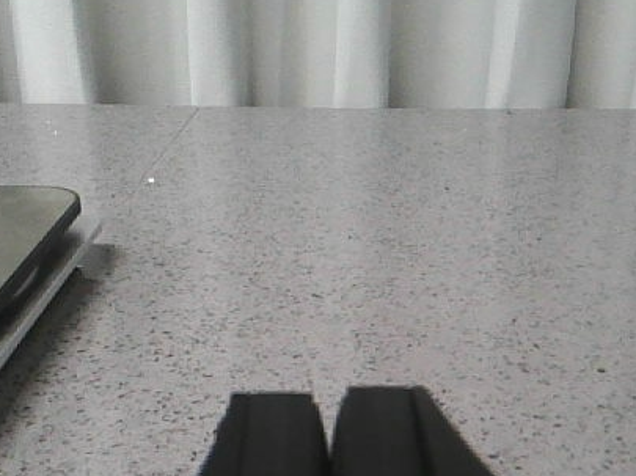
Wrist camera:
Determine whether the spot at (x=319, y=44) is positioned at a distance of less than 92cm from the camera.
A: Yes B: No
A
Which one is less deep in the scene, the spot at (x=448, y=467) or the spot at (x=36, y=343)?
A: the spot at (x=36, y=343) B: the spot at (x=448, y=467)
B
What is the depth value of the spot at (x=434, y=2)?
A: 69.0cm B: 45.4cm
A
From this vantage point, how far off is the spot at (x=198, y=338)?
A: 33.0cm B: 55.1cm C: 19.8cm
A
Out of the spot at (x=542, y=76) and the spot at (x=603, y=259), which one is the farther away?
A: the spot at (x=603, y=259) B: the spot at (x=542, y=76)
B
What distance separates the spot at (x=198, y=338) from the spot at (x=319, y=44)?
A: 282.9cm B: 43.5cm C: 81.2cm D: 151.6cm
B
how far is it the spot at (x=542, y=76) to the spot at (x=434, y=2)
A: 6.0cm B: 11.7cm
B
